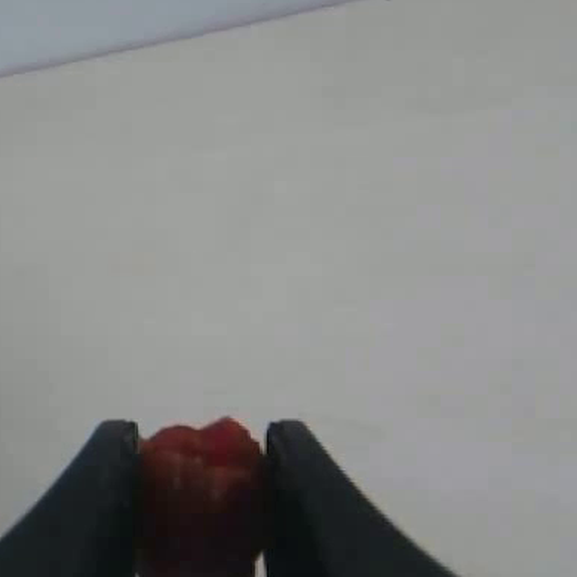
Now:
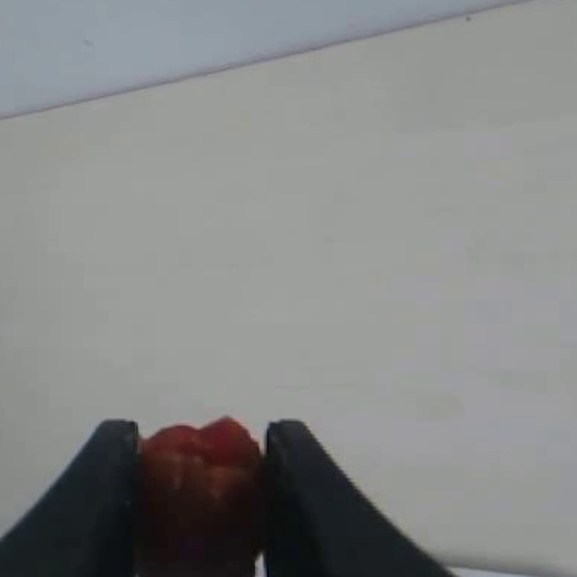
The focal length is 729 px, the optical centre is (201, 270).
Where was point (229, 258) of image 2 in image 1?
[129, 263]
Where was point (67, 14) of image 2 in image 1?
out of view
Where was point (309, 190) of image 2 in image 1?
[217, 187]
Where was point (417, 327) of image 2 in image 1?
[332, 341]
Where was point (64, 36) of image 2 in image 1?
out of view
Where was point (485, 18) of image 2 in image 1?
out of view
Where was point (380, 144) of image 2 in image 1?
[295, 136]
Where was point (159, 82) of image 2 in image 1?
[56, 64]
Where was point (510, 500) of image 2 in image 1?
[432, 539]
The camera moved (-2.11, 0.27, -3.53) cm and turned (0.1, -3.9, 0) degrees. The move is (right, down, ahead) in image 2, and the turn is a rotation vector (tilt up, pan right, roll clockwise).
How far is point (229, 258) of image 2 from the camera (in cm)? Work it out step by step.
Match in image 1: (129, 263)
Lens distortion: small
Corrected for the turn = (129, 263) rotated by (-0.1, 3.9, 0) degrees = (179, 264)
Shift in x = 179 - 229 = -50 px
Pixels from centre = 179 - 201 = -22 px
Depth = (focal length * move right - pixels from centre * move ahead) / shift = (729 * (-2.11) - (-22) * (-3.53)) / (-50) = (-1538.19 - 77.66) / (-50) = -1615.85 / (-50) = 32.3 cm
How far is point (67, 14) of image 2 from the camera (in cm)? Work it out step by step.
Match in image 1: out of view, so can't triangulate
Depth ≈ 30.9 cm
